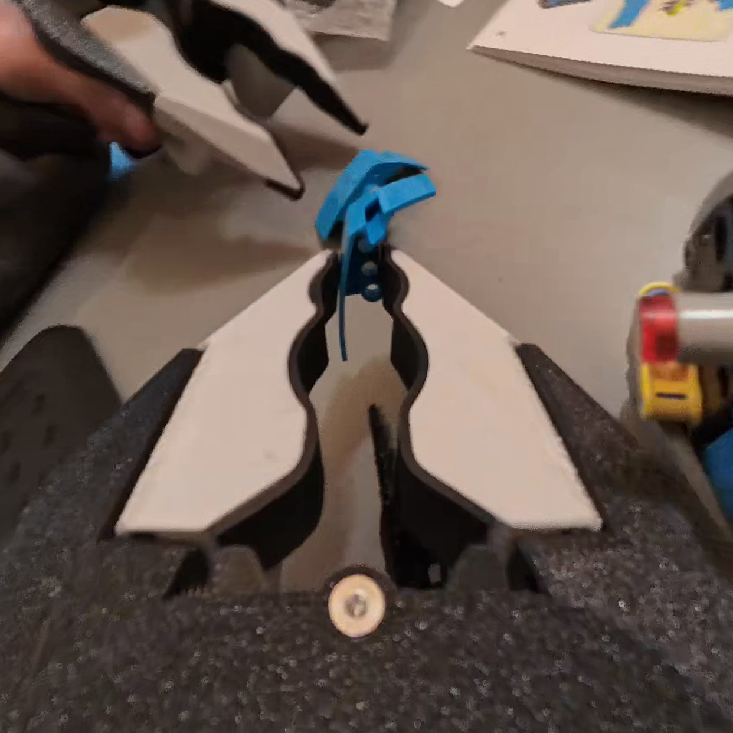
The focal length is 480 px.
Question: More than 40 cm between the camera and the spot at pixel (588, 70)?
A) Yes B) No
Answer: B

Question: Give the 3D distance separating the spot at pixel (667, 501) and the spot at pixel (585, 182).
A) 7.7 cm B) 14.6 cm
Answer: B

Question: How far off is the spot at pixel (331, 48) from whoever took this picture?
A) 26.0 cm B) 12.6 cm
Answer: A

